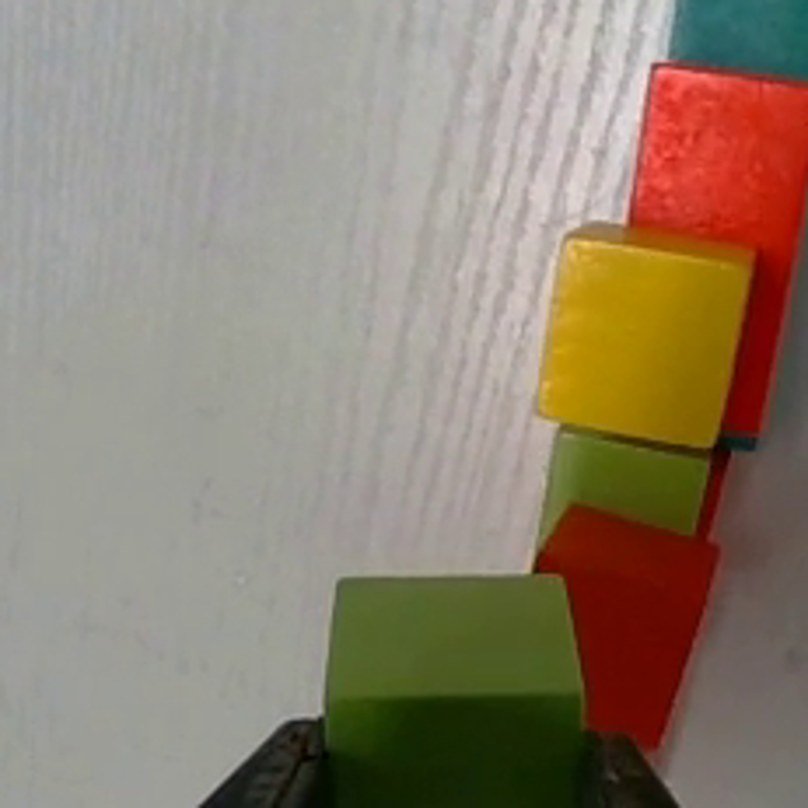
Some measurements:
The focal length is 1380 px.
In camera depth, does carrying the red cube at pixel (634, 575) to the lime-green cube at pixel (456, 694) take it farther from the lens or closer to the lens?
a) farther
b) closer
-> b) closer
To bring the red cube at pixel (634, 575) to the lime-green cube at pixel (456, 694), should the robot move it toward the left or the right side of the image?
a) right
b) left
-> b) left
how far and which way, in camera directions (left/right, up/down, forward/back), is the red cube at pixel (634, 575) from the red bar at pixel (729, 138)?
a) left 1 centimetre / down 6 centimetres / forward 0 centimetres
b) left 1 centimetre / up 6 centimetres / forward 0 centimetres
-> a) left 1 centimetre / down 6 centimetres / forward 0 centimetres
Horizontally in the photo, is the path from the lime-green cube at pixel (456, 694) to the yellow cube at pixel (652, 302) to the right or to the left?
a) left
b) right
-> b) right
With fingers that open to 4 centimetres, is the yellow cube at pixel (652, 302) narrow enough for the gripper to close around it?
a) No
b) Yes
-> b) Yes
